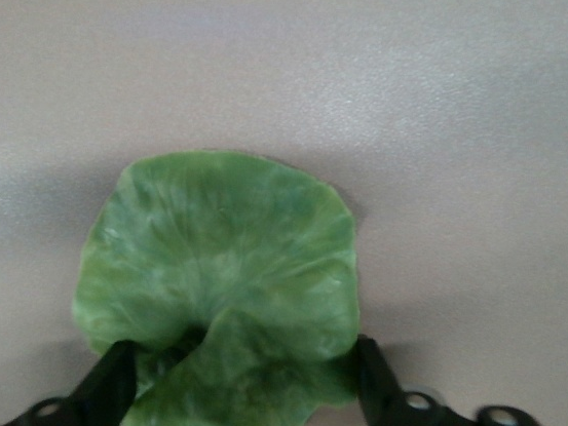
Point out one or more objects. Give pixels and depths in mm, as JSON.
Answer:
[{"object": "lettuce", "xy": [224, 293], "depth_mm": 135}]

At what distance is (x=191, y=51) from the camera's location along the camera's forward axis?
0.435 ft

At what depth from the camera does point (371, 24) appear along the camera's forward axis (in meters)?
0.130

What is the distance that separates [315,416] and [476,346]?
2.55 inches

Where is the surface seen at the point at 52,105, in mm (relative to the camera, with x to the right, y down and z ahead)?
(-82, -38, 136)

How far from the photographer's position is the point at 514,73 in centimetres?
13.1

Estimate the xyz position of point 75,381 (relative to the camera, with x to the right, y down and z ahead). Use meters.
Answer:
(-0.081, 0.066, 0.153)

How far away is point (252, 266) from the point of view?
13.5 cm

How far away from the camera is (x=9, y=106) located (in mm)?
137

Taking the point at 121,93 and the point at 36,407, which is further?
the point at 121,93

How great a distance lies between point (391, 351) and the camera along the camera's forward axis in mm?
147

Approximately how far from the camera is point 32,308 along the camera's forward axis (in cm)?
14.8

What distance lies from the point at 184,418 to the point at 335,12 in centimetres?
14.1

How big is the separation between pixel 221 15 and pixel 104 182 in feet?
0.233

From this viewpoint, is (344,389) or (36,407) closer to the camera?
(36,407)

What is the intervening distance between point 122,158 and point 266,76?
58 mm

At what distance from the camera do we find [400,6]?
0.129 metres
